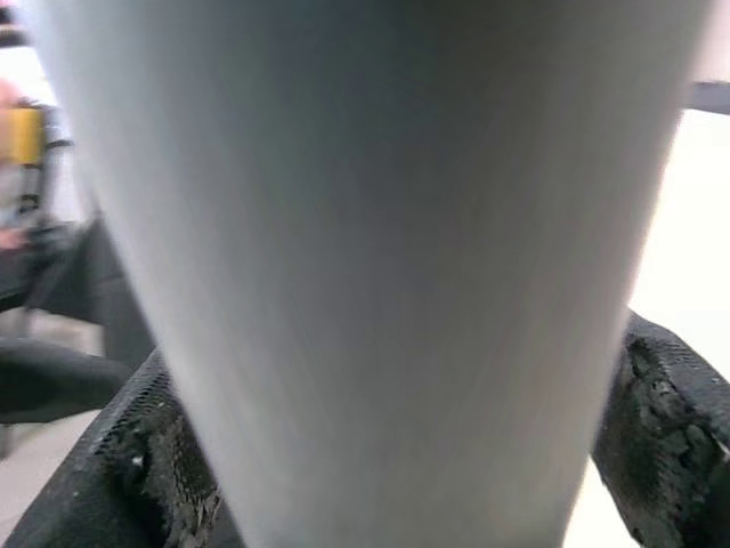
The point at (398, 328) to the leg at (365, 228), how far? Answer in a sentence.
It's about 1.1 cm.

For this image, determine the depth of the point at (566, 170). Answer in a sentence.
The point at (566, 170) sits about 4.3 cm away.

the depth at the point at (245, 291)? Answer in a sentence.
It's 4.7 cm away.

Depth of the leg at (365, 228) from the viewer? Tell me briefly.
Approximately 4.3 cm.

quick q: the point at (643, 324) under 5 cm from the cam? Yes or no?
no

